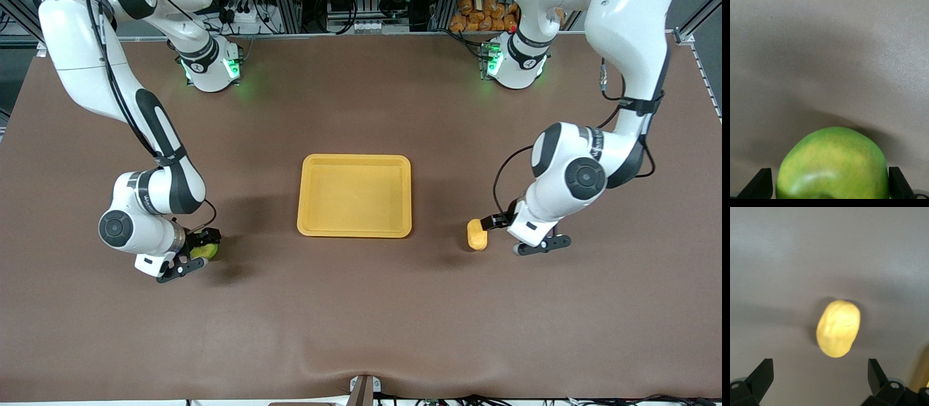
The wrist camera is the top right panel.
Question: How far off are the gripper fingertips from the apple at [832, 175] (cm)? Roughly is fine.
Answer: roughly 5 cm

